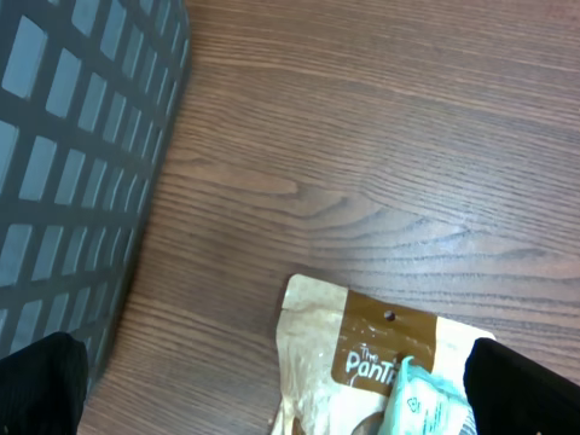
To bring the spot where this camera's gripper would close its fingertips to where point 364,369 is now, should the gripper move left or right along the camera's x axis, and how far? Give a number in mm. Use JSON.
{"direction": "right", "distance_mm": 56}

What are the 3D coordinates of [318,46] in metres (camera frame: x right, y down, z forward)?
(0.022, -0.137, 0.316)

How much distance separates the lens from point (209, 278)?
0.311 meters

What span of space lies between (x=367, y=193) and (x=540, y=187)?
0.125 meters

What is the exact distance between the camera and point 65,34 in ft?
0.484

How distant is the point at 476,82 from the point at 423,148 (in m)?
0.064

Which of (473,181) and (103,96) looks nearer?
(103,96)

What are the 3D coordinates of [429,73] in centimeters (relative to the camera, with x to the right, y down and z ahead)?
(10.7, -11.1, 30.8)

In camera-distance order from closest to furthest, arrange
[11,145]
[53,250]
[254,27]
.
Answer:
[11,145], [53,250], [254,27]

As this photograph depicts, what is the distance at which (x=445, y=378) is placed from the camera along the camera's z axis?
0.275 m

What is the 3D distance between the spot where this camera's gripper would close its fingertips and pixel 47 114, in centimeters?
12.9

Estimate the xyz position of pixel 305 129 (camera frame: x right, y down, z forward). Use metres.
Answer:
(0.012, -0.069, 0.313)

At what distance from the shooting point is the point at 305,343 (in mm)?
281

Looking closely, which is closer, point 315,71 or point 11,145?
point 11,145

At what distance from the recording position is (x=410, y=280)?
298mm

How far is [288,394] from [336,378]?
0.156 ft

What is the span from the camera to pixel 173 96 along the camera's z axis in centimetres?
27.9

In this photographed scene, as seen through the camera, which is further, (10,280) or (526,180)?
(526,180)

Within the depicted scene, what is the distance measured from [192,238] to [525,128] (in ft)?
0.876

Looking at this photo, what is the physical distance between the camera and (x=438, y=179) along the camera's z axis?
0.990 feet

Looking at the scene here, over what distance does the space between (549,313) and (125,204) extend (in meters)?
0.304

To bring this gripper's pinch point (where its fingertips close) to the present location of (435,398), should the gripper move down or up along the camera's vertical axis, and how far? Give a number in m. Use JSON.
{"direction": "down", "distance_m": 0.082}

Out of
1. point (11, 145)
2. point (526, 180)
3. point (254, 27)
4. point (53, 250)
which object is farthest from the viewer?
point (254, 27)

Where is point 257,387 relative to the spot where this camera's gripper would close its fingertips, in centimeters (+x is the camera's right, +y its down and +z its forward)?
(-1.9, 9.8, 20.7)

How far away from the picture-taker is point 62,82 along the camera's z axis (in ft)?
0.502

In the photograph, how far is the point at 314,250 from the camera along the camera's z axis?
1.003 ft

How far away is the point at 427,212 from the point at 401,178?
0.032 m
